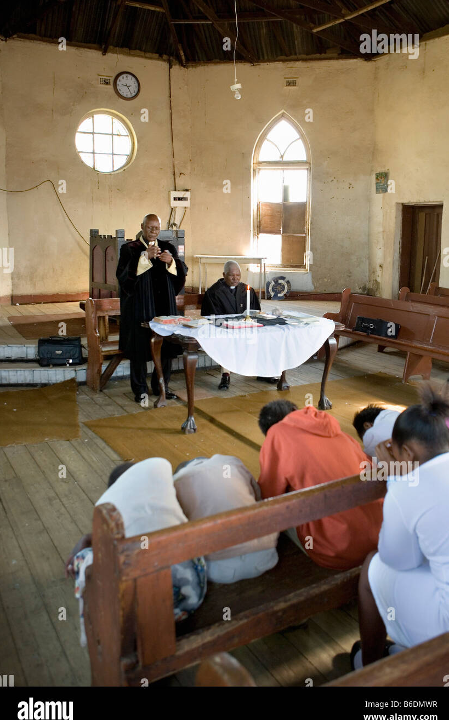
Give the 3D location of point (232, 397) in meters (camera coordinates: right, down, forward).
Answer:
(0.09, 0.39, 6.19)

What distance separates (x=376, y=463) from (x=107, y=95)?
9.81m

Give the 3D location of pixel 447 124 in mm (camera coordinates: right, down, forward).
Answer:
(3522, -3716, 9389)

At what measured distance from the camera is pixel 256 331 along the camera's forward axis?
526cm

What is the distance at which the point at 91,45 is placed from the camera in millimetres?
10381

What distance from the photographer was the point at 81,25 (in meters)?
10.3

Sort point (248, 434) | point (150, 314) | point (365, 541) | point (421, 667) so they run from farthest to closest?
point (150, 314) → point (248, 434) → point (365, 541) → point (421, 667)

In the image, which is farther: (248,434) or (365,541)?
(248,434)

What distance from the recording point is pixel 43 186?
10.2 meters

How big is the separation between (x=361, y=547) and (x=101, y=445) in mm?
2771

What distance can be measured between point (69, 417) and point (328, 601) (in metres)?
3.62

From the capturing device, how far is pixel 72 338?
673cm

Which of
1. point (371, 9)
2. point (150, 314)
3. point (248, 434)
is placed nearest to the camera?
point (248, 434)

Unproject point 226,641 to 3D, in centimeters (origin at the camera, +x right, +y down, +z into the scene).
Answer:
(1, 100, 214)

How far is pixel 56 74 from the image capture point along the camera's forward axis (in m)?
10.1

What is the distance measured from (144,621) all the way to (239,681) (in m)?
0.67

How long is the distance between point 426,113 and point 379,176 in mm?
1384

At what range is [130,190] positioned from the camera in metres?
11.1

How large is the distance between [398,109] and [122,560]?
34.2 ft

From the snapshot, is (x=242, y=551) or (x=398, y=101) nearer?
(x=242, y=551)

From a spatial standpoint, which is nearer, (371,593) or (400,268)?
(371,593)

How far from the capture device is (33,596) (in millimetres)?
2905

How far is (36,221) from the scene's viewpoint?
10.2 meters
